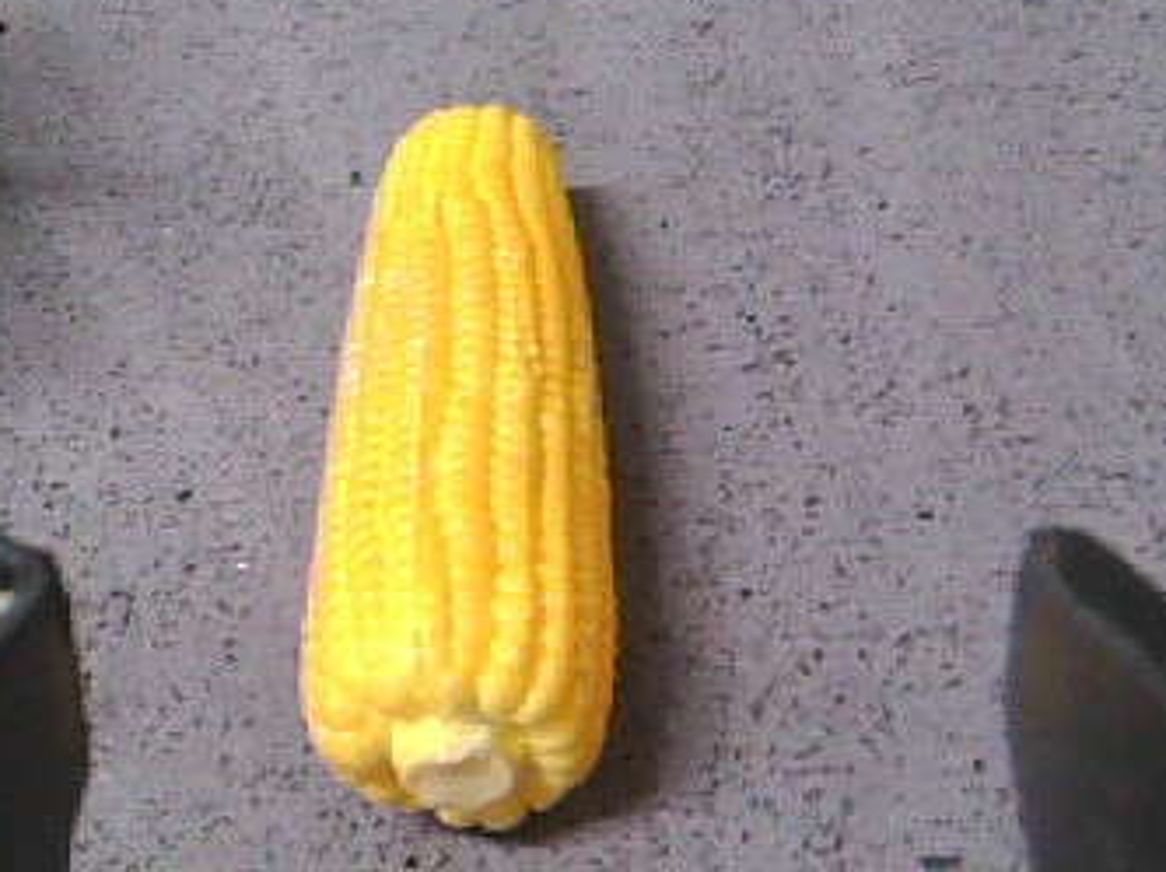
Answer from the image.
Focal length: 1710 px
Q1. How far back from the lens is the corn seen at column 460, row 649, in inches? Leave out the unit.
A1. 10.2

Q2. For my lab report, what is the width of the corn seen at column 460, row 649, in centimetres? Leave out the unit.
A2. 5.0

